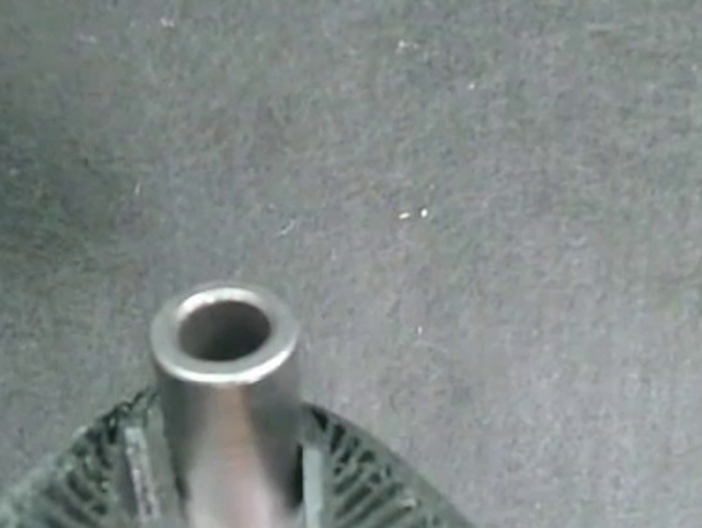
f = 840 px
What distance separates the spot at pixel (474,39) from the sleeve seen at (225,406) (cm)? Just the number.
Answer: 10.3
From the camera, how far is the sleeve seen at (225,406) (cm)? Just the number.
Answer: 10.2
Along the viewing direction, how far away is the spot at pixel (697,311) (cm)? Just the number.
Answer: 19.3
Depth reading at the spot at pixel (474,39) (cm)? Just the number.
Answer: 17.4
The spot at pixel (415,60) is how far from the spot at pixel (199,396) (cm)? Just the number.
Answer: 9.6
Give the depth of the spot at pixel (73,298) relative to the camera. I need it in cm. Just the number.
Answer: 16.7
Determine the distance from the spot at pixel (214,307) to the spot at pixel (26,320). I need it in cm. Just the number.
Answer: 7.4
